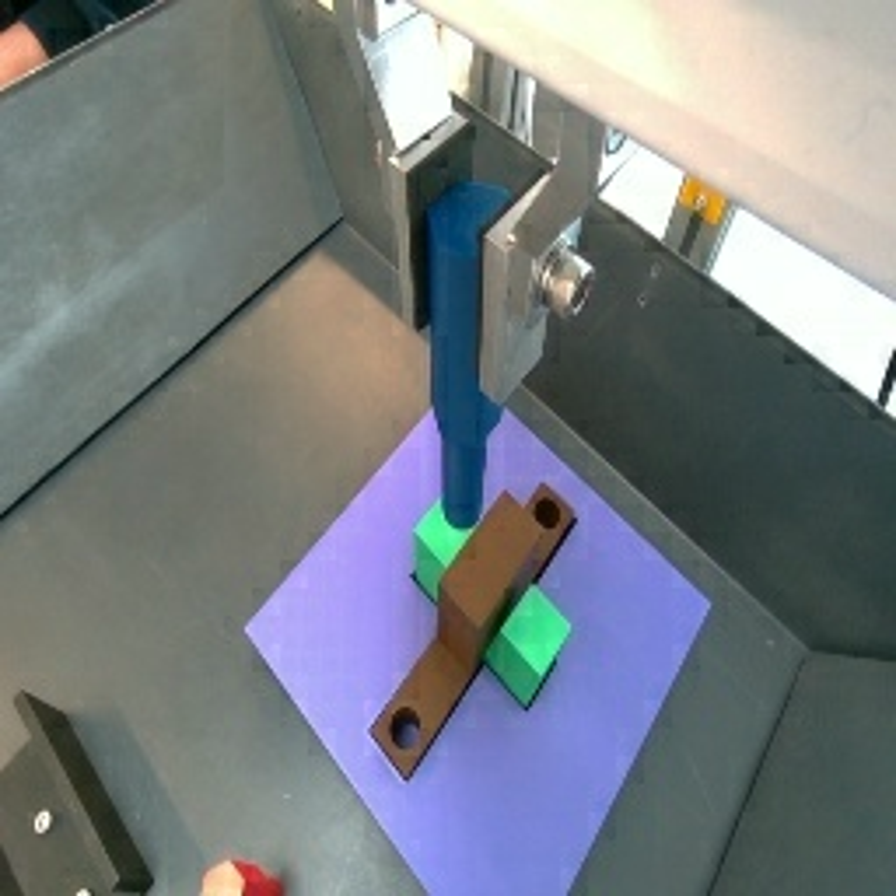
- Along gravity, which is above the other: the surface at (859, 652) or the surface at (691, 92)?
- the surface at (691, 92)
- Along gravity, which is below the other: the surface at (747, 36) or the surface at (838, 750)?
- the surface at (838, 750)
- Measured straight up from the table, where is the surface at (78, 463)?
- roughly 0.0 inches
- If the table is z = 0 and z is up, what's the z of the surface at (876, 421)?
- roughly 5.7 inches
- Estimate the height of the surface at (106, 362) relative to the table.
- roughly 1.1 inches
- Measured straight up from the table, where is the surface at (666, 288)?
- roughly 5.1 inches
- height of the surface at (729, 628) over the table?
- roughly 0.0 inches
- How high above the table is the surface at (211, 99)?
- roughly 3.9 inches
